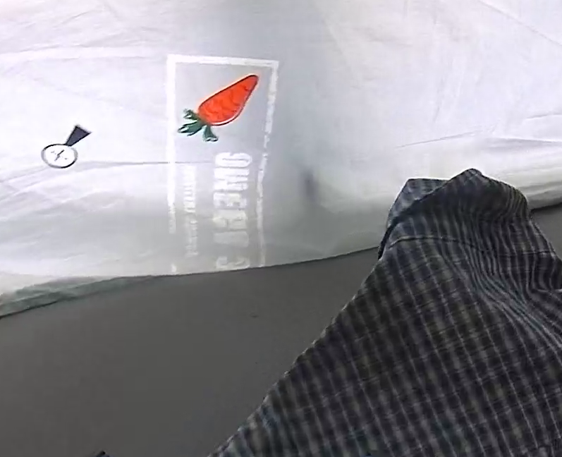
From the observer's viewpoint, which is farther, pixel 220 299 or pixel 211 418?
pixel 220 299

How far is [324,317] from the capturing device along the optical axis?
37.2 centimetres

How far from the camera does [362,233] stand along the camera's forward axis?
456 millimetres

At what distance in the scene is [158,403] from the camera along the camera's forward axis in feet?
1.048

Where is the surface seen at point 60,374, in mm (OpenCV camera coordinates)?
(-162, 103, 353)

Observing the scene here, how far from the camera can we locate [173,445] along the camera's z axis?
290mm

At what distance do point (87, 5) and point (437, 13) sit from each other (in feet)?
0.905

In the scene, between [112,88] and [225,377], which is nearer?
[225,377]

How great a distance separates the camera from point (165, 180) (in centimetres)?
45.2

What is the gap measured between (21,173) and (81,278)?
11.2 cm

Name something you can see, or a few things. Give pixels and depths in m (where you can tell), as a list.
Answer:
- grey tabletop (95, 358): 0.362 m
- blue plaid shirt (483, 387)

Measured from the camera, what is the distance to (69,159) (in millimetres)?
424

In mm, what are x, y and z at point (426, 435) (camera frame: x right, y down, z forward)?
(82, 110, 265)

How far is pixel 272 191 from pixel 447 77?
19.0 centimetres

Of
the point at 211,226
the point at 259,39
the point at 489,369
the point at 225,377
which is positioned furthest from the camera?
the point at 211,226

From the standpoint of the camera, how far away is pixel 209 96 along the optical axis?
16.43 inches

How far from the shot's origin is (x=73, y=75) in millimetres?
387

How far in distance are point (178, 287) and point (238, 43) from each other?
20.3cm
